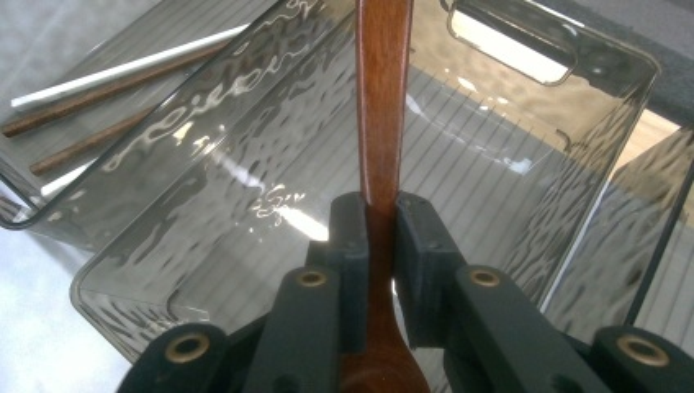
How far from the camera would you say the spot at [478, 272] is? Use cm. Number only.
7.0
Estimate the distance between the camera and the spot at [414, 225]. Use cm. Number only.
8.0
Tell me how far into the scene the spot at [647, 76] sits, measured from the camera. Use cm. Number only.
18.7
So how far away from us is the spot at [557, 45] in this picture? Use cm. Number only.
21.0
